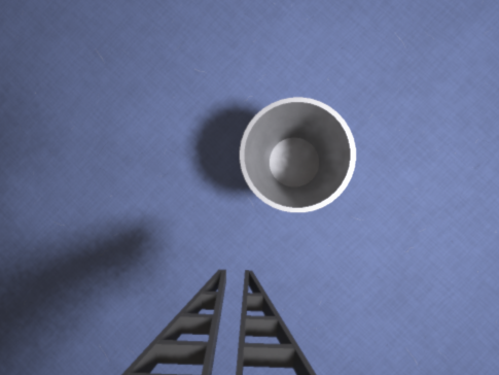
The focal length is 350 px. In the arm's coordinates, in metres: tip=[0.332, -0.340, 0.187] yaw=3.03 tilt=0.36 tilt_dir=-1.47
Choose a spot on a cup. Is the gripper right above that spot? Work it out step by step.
Cup: at (297, 155)
Going straight down, the gripper lands at: (261, 227)
Offset right in the image ≈ 0.033 m
Offset up in the image ≈ 0.073 m
Image right, in the arm's axes = (cos(yaw), sin(yaw)) = (cos(3.03), sin(3.03)) = (-0.994, 0.111)
Image up, in the arm's axes = (-sin(yaw), cos(yaw)) = (-0.111, -0.994)
Move = offset right · image right + offset up · image up = 0.033 · (-0.994, 0.111) + 0.073 · (-0.111, -0.994) = (-0.041, -0.069) m
Goal = tip + move = (0.332, -0.340) + (-0.041, -0.069) = (0.291, -0.409) m
Length of the move = √((-0.041)² + (-0.069)²) = 0.080 m
Lined up (within 0.02 m)? 0.080 ≥ 0.02, so no
